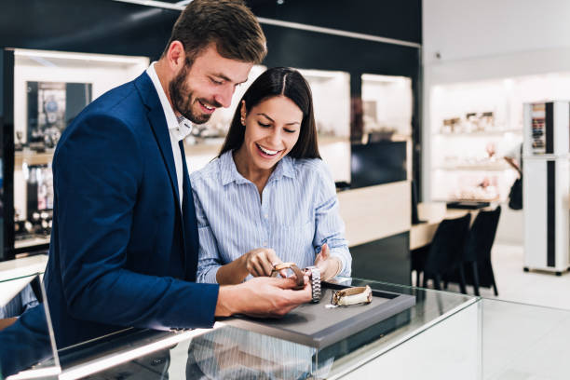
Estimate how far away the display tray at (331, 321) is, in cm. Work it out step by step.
Opposite edges: (222, 321), (415, 298)
Physical span ≈ 38.4 cm
Apparent span = sqrt((415 - 222)^2 + (321 - 298)^2) = 194 px
Focal length ≈ 540 px
Depth = focal length * physical span / apparent span = 540 * 38.4 / 194 = 106.9 cm
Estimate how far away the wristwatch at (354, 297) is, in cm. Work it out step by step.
Opposite edges: (331, 298), (372, 293)
Physical span ≈ 8.9 cm
Apparent span = sqrt((372 - 331)^2 + (298 - 293)^2) = 41 px
Depth = focal length * physical span / apparent span = 540 * 8.9 / 41 = 117.2 cm
